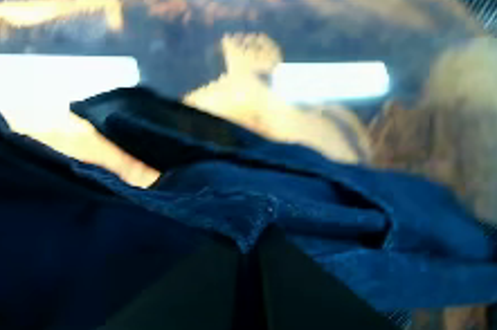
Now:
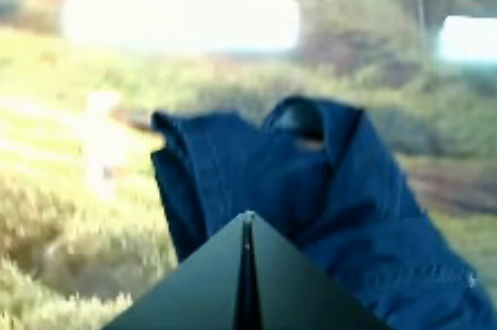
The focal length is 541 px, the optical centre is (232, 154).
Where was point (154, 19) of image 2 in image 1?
out of view
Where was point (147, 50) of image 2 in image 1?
out of view
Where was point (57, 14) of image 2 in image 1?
out of view
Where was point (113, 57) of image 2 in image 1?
out of view
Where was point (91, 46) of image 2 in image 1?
out of view
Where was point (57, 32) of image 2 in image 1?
out of view
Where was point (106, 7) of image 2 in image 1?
out of view
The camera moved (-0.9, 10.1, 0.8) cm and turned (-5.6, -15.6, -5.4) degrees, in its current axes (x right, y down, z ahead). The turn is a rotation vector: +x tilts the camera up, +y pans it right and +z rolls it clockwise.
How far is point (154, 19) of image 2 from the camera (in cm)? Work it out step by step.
In image 1: out of view, so can't triangulate
Depth ≈ 42.3 cm
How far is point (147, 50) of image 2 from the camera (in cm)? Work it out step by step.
In image 1: out of view, so can't triangulate
Depth ≈ 42.0 cm
